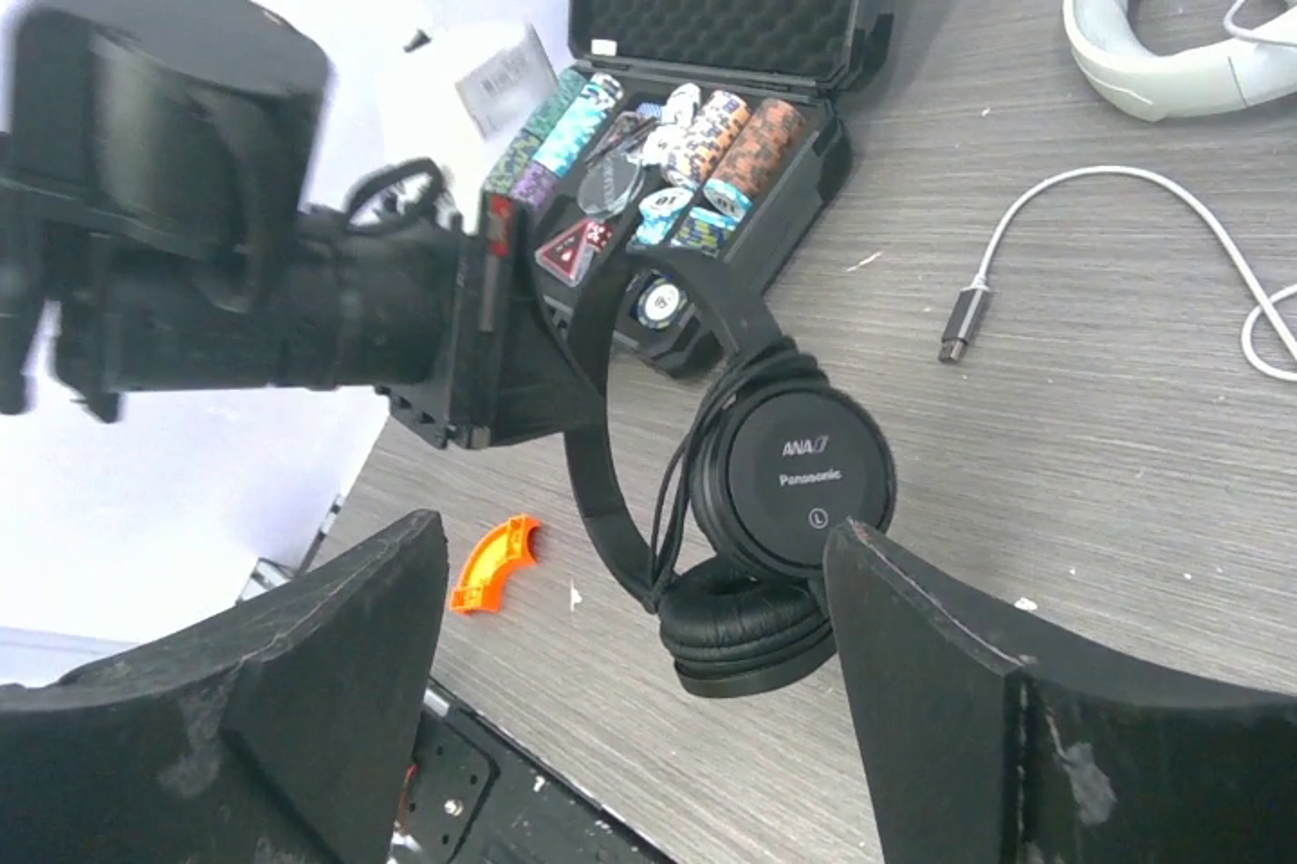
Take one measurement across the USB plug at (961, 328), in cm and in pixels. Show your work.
Actual size ≈ 5.1 cm
Edges: (948, 361), (981, 278)
Size in pixels = √((981 - 948)² + (361 - 278)²) = 89 px
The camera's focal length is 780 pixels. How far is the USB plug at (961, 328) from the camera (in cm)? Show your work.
Depth = focal length × actual size / size in pixels = 780 × 5.1 / 89 = 44.7 cm
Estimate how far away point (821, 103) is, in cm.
51.4
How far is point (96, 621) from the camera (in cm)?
68.3
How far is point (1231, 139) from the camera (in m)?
0.403
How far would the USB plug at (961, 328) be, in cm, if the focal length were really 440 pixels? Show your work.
Depth = focal length × actual size / size in pixels = 440 × 5.1 / 89 = 25.2 cm
